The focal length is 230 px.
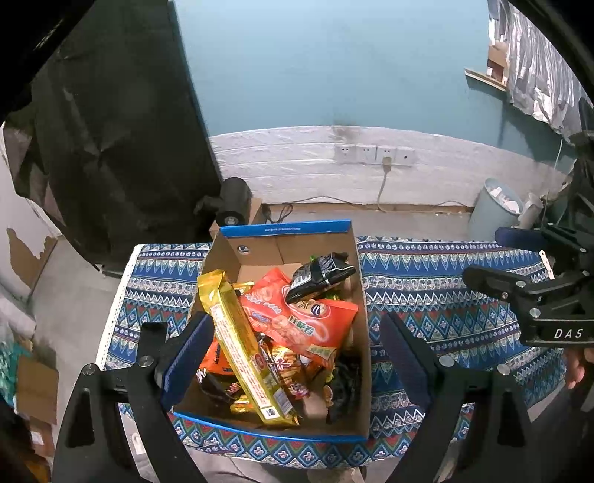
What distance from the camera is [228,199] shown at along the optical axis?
2.841 feet

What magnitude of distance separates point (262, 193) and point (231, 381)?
91.1 centimetres

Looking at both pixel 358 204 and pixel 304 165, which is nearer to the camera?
pixel 304 165

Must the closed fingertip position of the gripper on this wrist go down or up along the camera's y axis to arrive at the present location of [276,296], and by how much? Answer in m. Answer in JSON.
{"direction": "down", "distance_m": 0.023}

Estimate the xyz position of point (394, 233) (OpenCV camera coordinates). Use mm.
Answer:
(445, -76, 953)

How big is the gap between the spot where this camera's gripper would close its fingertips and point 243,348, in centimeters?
14.1

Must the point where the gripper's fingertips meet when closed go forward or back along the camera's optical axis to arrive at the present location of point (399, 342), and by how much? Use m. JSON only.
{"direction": "back", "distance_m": 0.044}

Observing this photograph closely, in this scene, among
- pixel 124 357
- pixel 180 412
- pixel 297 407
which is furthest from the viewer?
pixel 124 357

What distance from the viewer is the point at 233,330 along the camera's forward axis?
0.239 meters

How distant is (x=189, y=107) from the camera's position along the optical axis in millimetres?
622

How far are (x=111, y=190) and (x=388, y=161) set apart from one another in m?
0.973

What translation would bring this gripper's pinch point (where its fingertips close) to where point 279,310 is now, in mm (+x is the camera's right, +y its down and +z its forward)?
(-19, 38, 138)

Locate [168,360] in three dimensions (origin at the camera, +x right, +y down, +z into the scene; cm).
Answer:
(-4.8, 4.2, 7.0)

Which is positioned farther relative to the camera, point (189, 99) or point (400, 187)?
point (400, 187)

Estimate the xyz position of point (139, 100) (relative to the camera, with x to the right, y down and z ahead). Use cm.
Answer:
(-41.3, -39.7, 39.8)

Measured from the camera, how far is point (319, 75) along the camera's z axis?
601 millimetres

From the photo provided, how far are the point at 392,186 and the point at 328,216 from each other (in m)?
0.329

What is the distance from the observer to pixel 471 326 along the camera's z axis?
1.070 feet

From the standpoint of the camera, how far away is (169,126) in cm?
54.7

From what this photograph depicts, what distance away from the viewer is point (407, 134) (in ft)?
2.397

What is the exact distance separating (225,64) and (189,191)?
1.591ft

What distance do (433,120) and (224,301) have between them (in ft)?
3.061

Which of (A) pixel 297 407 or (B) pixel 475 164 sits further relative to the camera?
(B) pixel 475 164

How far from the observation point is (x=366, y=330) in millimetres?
246

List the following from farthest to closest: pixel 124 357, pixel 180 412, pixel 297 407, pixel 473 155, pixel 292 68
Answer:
pixel 473 155 → pixel 292 68 → pixel 124 357 → pixel 297 407 → pixel 180 412

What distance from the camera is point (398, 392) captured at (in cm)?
26.6

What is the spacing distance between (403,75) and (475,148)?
0.471 meters
